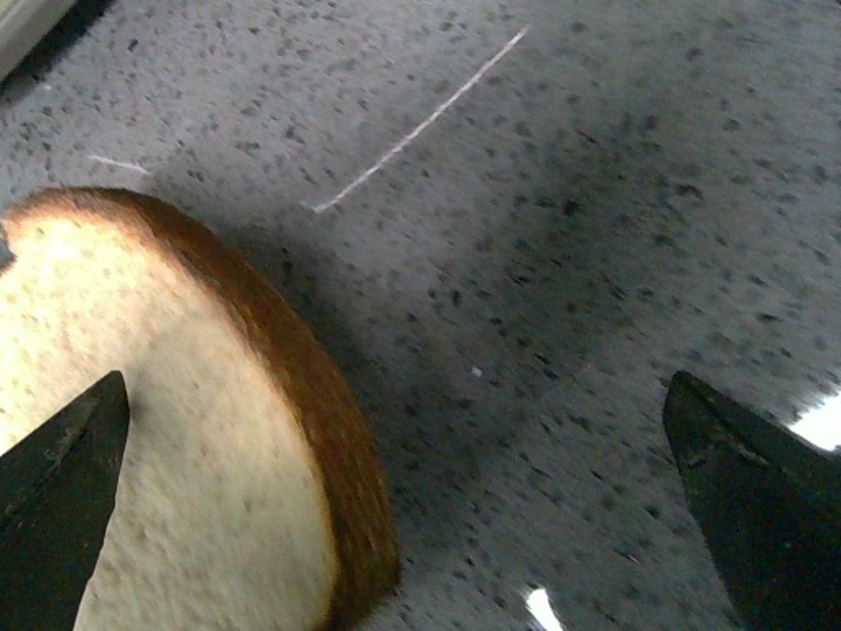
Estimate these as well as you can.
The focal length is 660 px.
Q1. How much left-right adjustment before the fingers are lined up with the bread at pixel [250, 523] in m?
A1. Left: 0.019 metres

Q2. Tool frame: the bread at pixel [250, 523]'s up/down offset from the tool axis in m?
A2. Down: 0.010 metres

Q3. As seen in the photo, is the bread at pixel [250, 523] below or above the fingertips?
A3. Below

